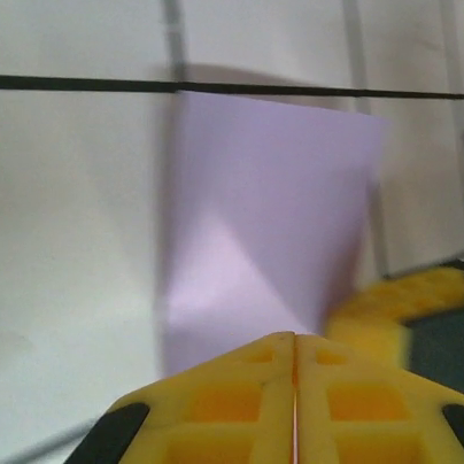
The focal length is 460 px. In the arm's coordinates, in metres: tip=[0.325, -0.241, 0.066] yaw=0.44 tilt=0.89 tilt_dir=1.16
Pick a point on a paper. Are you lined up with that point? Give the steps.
Paper: pixel (271, 177)
Spot straight below the gripper: (144, 310)
Gap right in the picture ≈ 0.053 m
Gap up in the picture ≈ 0.046 m
Picture right, in the arm's axes = (cos(yaw), sin(yaw)) = (cos(0.44), sin(0.44)) = (0.905, 0.426)
Picture up, in the arm's axes = (-sin(yaw), cos(yaw)) = (-0.426, 0.905)
Move = gap right · picture right + gap up · picture up = 0.053 · (0.905, 0.426) + 0.046 · (-0.426, 0.905) = (0.028, 0.064) m
Target = tip + move = (0.325, -0.241) + (0.028, 0.064) = (0.353, -0.177) m
Distance to move = √(0.028² + 0.064²) = 0.070 m
Lined up (within 0.02 m)? 0.070 ≥ 0.02, so no
